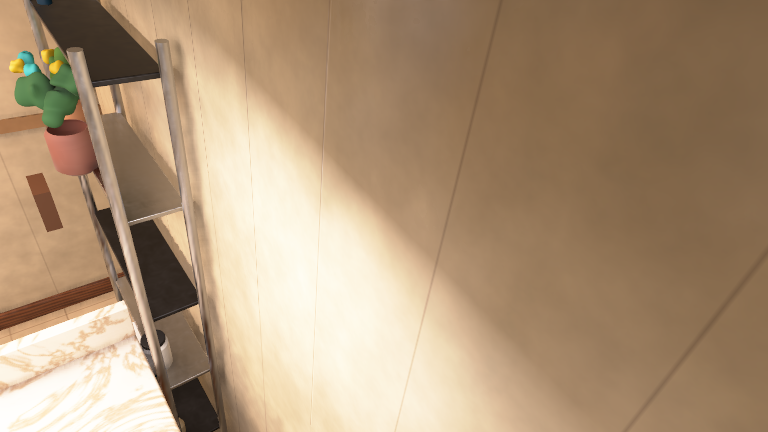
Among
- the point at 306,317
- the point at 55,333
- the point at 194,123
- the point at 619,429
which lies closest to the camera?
the point at 619,429

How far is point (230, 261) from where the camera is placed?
1535 mm

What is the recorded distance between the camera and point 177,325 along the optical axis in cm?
226.9

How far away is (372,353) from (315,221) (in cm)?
27.8

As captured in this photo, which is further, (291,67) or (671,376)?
(291,67)

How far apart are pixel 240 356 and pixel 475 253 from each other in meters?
1.455

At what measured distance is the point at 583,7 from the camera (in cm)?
41.4

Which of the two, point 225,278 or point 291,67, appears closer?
point 291,67

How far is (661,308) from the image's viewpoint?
441 millimetres

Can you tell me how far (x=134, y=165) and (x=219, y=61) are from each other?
829mm

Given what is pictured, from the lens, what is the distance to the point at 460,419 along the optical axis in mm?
761

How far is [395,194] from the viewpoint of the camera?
0.715 metres

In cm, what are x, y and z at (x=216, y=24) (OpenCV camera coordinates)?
(-36.2, -41.3, 105.0)

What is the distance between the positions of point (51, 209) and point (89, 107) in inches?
41.08

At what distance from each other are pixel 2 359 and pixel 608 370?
1.982m

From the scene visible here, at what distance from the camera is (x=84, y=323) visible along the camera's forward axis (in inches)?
71.51

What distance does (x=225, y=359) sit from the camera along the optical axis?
6.766ft

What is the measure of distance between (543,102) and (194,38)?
3.259ft

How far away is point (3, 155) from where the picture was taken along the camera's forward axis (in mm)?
2514

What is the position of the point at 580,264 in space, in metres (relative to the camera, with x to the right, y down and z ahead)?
(0.200, 0.049, 0.496)

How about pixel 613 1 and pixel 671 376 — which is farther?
pixel 671 376

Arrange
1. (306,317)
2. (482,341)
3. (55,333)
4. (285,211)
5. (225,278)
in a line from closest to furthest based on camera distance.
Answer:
(482,341), (285,211), (306,317), (225,278), (55,333)

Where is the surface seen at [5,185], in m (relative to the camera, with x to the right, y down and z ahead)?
(-2.020, -0.163, 2.596)
